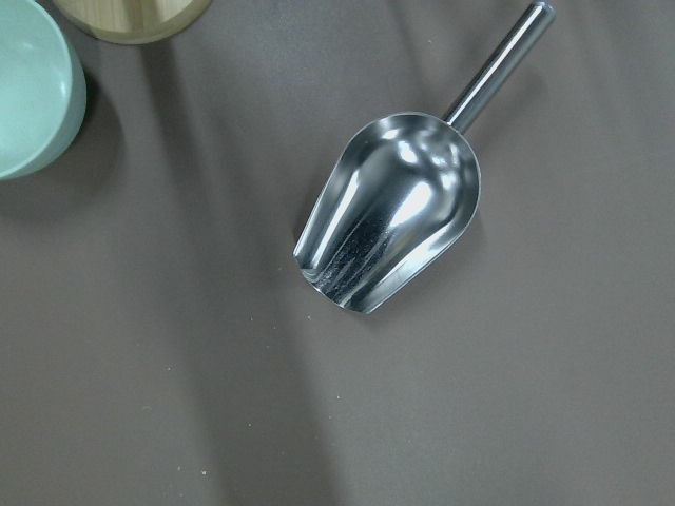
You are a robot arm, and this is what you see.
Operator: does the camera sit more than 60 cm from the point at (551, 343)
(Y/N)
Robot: N
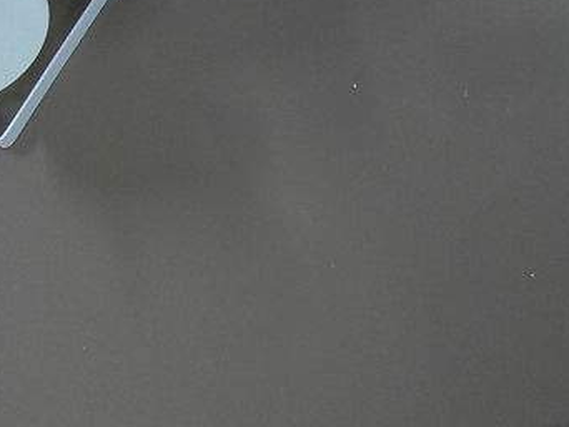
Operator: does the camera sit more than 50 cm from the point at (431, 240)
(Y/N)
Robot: N
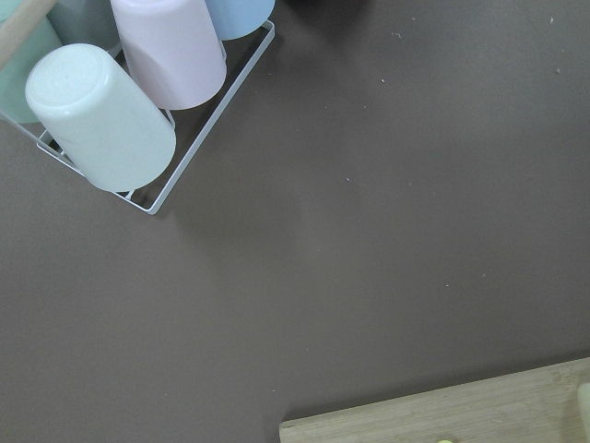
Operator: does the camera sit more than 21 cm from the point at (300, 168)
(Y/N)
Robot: Y
